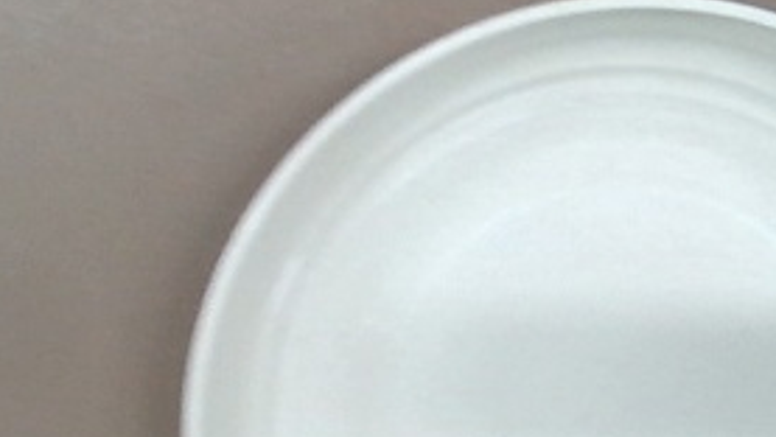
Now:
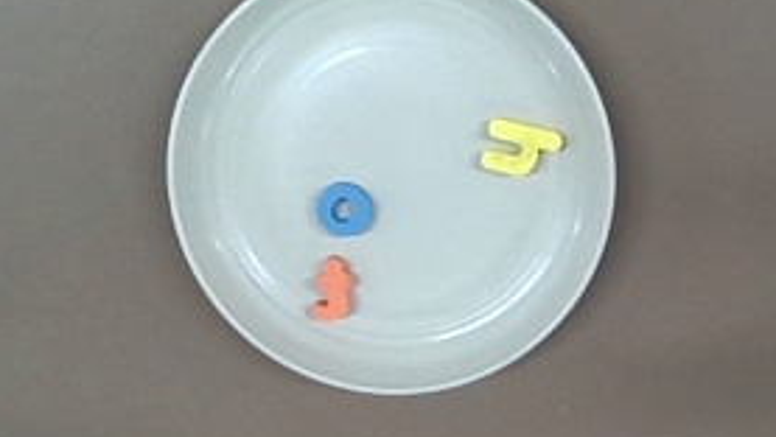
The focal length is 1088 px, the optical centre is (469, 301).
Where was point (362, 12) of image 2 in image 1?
[620, 117]
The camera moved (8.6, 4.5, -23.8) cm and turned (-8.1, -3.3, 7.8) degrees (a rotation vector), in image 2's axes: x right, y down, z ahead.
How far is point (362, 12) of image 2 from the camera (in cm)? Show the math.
Same point in image 1: (620, 117)
Lens distortion: small
With the camera's turn undone = (620, 117) rotated by (8.1, 3.3, -7.8) degrees = (653, -73)
Shift in x = 653 - 362 = 291 px
Pixels from centre = 653 - 469 = 184 px
Depth = (focal length · move right - pixels from centre · move ahead) / shift = (1088 · 8.6 - 184 · (-23.8)) / 291 = (9356.8 - (-4379.2)) / 291 = 13736 / 291 = 47.2 cm
